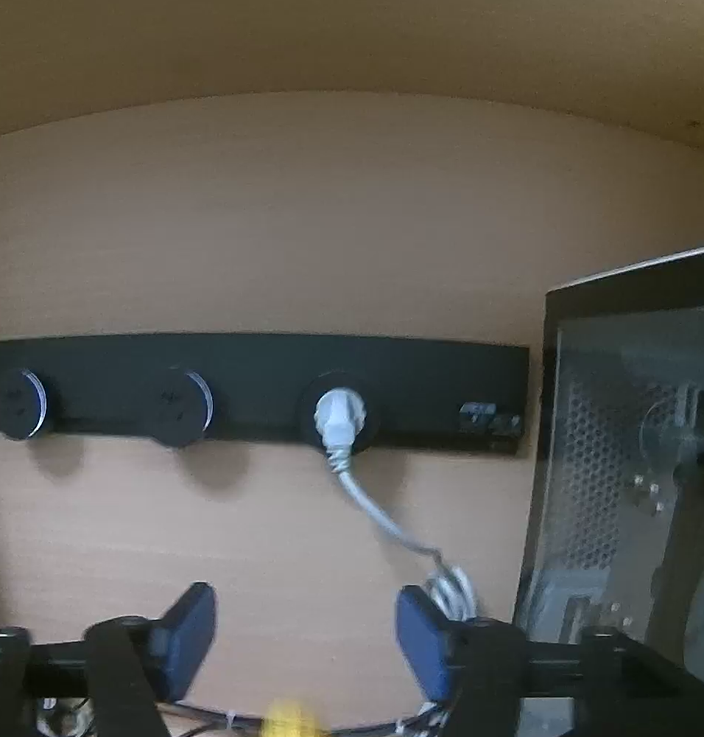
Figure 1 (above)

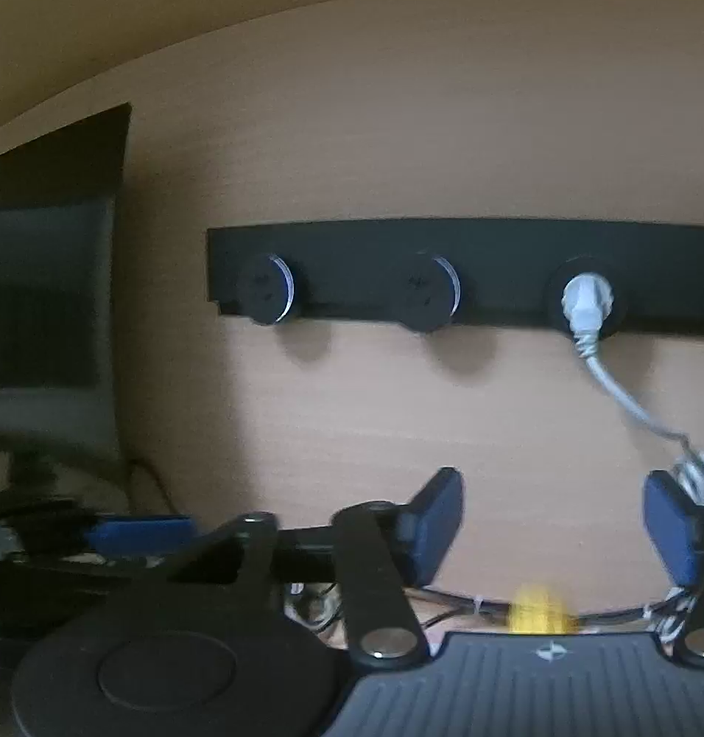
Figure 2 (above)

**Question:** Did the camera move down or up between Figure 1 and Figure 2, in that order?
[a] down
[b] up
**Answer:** a

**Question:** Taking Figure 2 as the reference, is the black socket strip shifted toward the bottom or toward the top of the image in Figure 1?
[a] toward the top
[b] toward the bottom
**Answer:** b

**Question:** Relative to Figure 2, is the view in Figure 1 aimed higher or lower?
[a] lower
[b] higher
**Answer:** b

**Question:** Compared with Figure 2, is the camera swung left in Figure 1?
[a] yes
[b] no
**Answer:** b

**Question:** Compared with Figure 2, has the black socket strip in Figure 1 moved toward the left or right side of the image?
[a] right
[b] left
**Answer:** b

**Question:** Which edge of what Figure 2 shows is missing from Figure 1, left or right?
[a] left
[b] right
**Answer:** a

